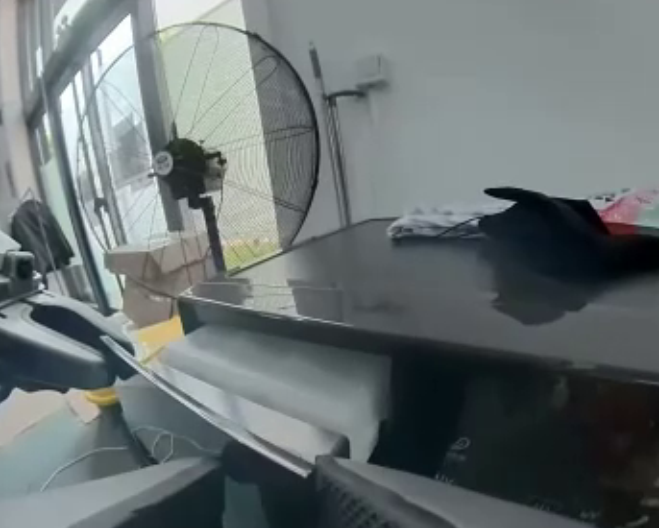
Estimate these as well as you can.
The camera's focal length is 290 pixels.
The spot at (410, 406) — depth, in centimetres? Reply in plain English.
The camera is separated from the spot at (410, 406) by 13.6 cm.
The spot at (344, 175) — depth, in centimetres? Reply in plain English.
The camera is separated from the spot at (344, 175) by 87.6 cm.
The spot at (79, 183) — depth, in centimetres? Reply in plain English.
The camera is separated from the spot at (79, 183) by 201.3 cm.
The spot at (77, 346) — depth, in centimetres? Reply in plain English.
The camera is separated from the spot at (77, 346) by 14.5 cm.
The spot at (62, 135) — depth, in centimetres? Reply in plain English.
The camera is separated from the spot at (62, 135) by 208.0 cm.
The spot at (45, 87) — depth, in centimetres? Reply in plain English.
The camera is separated from the spot at (45, 87) by 193.4 cm.
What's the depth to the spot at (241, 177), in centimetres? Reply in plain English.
From the viewpoint of this photo, the spot at (241, 177) is 108.5 cm away.
